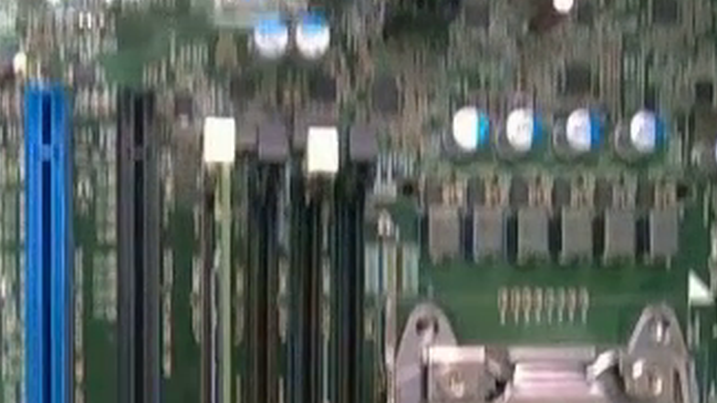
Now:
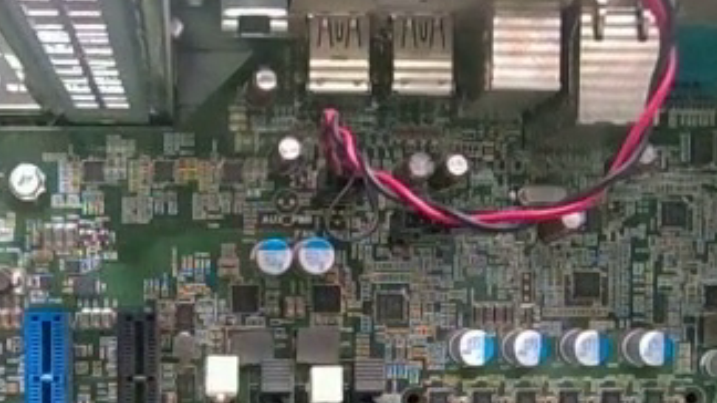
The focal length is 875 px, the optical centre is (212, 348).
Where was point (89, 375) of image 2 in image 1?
[89, 162]
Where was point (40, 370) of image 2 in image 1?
[40, 149]
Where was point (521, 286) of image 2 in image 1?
[513, 77]
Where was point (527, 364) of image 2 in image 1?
[519, 148]
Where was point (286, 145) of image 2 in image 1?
out of view
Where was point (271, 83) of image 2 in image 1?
out of view
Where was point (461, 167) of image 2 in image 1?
out of view
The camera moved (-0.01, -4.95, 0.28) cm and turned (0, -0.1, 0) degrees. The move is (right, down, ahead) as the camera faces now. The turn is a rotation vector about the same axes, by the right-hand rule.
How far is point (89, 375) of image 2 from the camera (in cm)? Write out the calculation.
Same point in image 1: (89, 162)
Lens distortion: small
Corrected for the turn = (89, 162) rotated by (0, 0.1, 0) degrees = (91, 162)
Disparity in y = 162 − 375 = -213 px
Pixels from centre = 162 − 348 = -186 px
Depth = (focal length × move down − pixels from centre × move ahead) / disparity = (875 × (-4.95) − (-186) × 0.28) / (-213) = (-4331.25 − (-52.08)) / (-213) = -4279.17 / (-213) = 20.1 cm
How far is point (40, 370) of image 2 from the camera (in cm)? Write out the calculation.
Same point in image 1: (40, 149)
Lens distortion: small
Corrected for the turn = (40, 149) rotated by (0, 0.1, 0) degrees = (42, 149)
Disparity in y = 149 − 370 = -221 px
Pixels from centre = 149 − 348 = -199 px
Depth = (focal length × move down − pixels from centre × move ahead) / disparity = (875 × (-4.95) − (-199) × 0.28) / (-221) = (-4331.25 − (-55.72)) / (-221) = -4275.53 / (-221) = 19.3 cm
